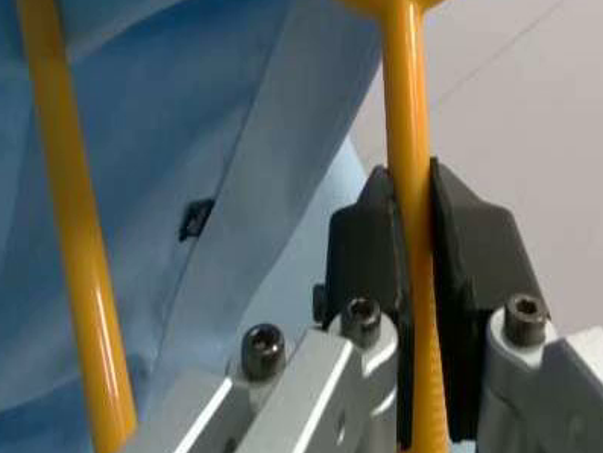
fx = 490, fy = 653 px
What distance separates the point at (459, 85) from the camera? 61.6 cm or so.
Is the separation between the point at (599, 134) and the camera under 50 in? yes
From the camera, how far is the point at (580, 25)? Roughly 58.3 cm from the viewpoint.
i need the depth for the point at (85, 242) Depth: 14.3 cm.
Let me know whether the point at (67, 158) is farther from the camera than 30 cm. no
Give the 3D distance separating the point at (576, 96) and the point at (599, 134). Around 4.6 cm.
